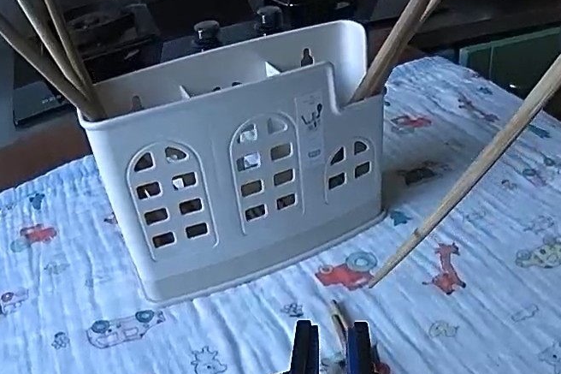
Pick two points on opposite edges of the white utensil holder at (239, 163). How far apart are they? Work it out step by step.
Real size ~ 15.7 cm
Edge pixels: (214, 48), (278, 267)
Apparent size = sqrt((278 - 214)**2 + (267 - 48)**2) = 228 px
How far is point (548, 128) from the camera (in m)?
0.526
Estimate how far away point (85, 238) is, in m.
0.405
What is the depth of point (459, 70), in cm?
63.3
